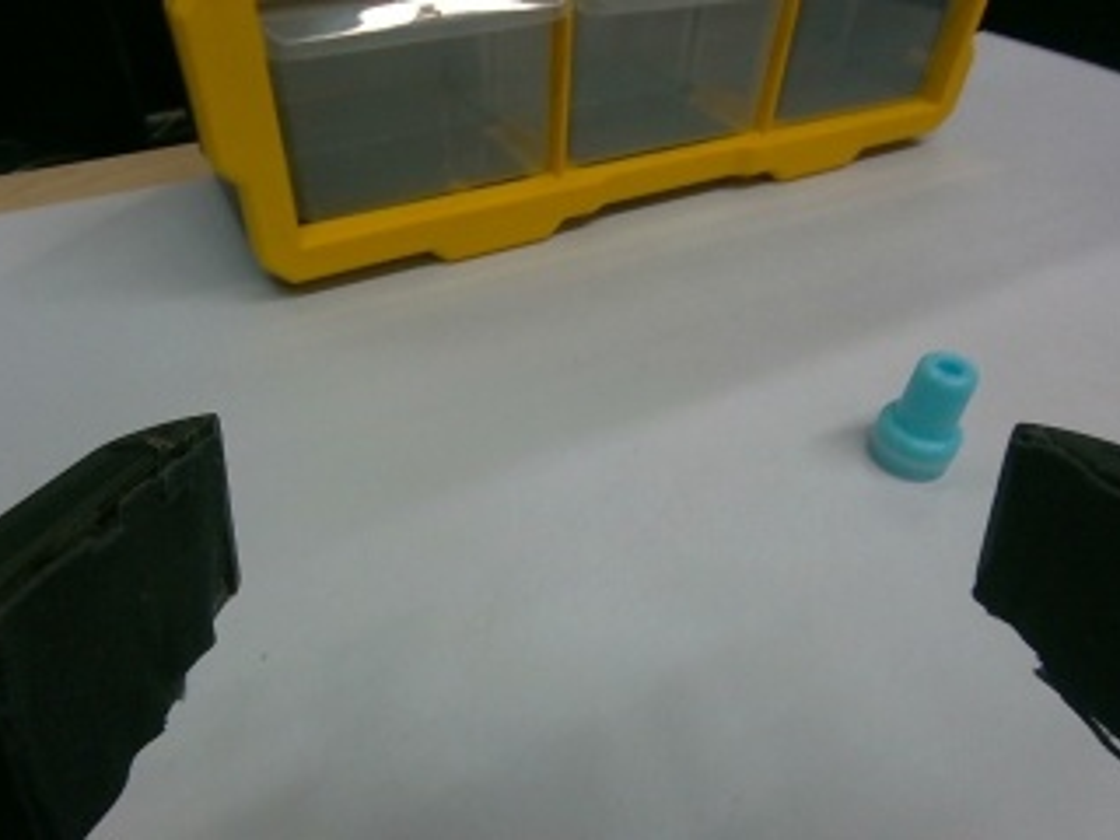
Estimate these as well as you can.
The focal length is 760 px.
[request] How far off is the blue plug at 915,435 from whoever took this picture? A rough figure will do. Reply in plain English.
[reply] The depth of the blue plug at 915,435 is 9 inches.
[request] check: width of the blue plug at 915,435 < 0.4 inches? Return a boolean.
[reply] false
